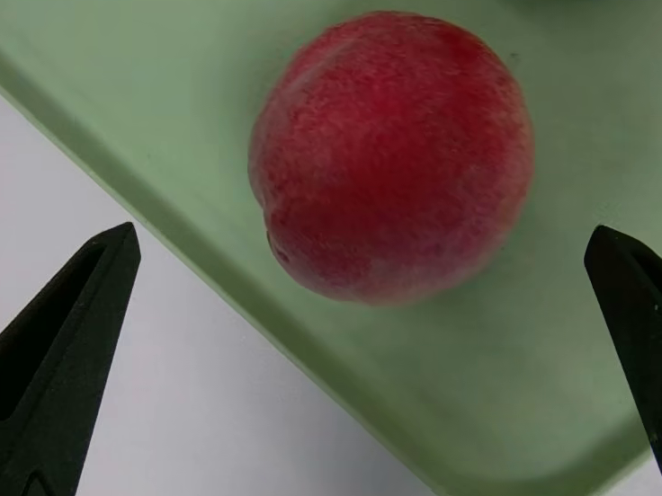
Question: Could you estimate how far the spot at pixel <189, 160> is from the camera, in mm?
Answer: 206 mm

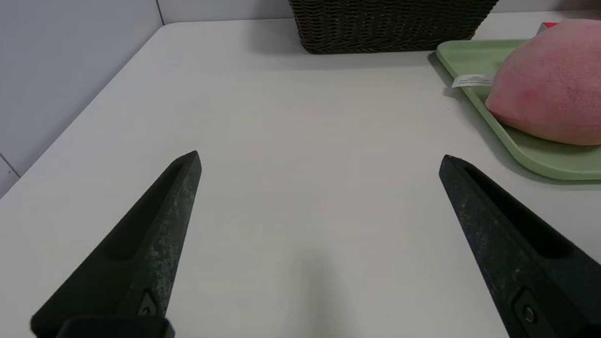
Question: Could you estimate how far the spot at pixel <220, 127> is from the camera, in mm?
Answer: 322 mm

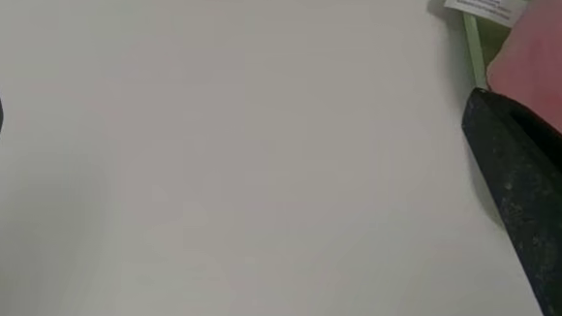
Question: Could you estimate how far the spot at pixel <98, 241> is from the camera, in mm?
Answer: 282 mm

